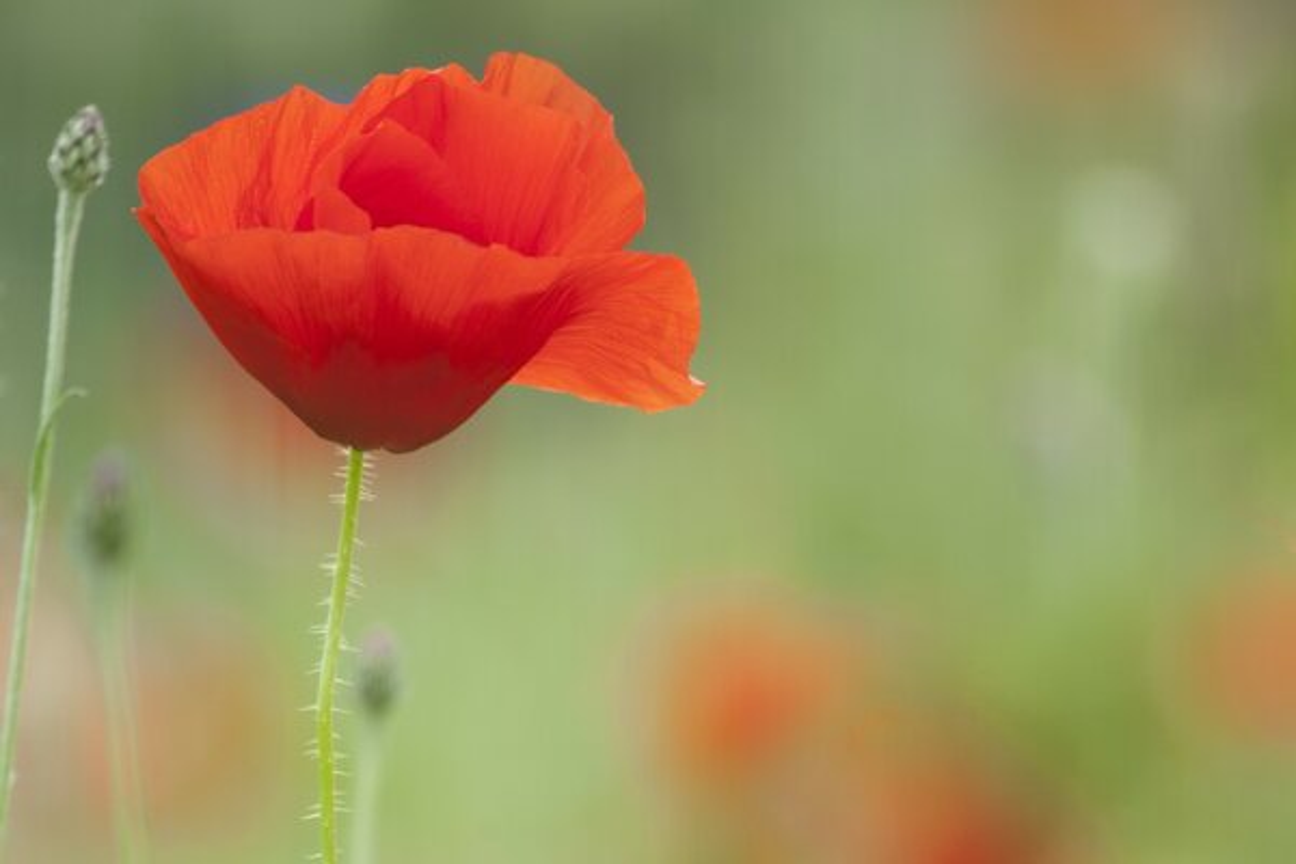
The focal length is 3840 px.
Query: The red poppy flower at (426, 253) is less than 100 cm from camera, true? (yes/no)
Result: Yes
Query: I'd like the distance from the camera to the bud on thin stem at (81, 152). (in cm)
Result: About 47.5 cm
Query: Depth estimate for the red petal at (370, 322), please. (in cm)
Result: About 48.0 cm
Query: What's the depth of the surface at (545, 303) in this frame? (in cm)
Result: About 48.4 cm
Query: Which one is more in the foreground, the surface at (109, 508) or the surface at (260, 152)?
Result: The surface at (260, 152)
